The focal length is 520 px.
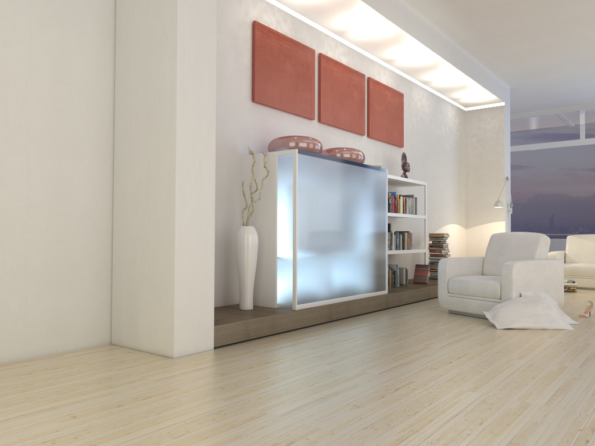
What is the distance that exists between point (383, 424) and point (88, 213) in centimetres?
254

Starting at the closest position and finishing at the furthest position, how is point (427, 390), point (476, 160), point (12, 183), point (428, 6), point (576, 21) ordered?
point (427, 390) < point (12, 183) < point (428, 6) < point (576, 21) < point (476, 160)

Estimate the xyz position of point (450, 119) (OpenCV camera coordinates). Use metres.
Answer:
(2.71, -1.83, 9.11)

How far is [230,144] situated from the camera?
4780mm

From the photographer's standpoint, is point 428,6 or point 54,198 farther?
point 428,6

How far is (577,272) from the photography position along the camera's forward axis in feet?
26.2

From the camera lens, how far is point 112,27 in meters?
3.84

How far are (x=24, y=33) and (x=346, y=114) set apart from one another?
3796 millimetres

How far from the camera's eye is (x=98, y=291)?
12.2ft

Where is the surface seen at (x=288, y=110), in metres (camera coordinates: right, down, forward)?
(-0.09, -1.19, 5.41)

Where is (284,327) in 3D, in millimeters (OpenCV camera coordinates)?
(-108, 866, 4255)

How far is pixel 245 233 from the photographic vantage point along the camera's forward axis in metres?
4.41

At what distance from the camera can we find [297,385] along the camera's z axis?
2758 millimetres

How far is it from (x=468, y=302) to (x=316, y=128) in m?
2.50

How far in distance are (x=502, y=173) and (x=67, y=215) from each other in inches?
308

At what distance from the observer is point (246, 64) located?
4961 millimetres

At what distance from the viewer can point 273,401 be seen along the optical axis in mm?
2495

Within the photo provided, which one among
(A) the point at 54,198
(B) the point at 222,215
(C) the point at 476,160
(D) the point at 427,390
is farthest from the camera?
(C) the point at 476,160

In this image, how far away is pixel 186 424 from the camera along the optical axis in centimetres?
218

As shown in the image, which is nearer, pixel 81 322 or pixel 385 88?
pixel 81 322

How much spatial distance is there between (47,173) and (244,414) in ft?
7.16

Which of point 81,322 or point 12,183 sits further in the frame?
point 81,322

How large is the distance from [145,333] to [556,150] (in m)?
15.5
